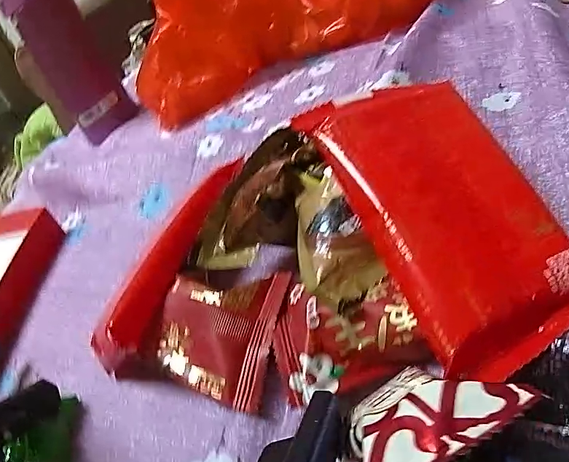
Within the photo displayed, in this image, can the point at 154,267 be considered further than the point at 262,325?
Yes

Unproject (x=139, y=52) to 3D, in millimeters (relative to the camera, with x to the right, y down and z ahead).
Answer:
(-510, -590, 1361)

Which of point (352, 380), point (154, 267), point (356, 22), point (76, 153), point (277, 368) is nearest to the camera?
point (352, 380)

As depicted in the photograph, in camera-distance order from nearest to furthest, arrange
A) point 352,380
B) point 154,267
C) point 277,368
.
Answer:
point 352,380 < point 277,368 < point 154,267

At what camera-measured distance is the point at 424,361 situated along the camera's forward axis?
134mm

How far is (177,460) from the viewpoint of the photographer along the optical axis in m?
0.155

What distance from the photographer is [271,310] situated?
16.2 cm

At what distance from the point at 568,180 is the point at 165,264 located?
0.169 metres

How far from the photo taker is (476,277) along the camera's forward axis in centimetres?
11.3

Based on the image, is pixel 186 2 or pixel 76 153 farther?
pixel 76 153

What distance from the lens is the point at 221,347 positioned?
0.521 feet

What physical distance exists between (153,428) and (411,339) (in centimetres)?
11.5

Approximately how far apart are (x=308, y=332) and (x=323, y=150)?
60 mm

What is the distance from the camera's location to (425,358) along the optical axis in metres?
0.132

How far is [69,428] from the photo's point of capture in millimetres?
193

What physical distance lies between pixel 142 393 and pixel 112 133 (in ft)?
1.020

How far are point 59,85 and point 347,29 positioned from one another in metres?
0.288

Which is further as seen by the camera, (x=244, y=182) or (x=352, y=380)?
(x=244, y=182)

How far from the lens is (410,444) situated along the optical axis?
0.084 meters

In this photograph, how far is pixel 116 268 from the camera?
262 mm

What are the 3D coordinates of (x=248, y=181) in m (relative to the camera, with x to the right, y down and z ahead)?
(-0.015, -0.020, 0.179)

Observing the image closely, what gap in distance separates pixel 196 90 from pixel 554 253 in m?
0.299

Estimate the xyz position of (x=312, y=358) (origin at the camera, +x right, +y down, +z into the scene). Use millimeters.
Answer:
(8, 40, 139)
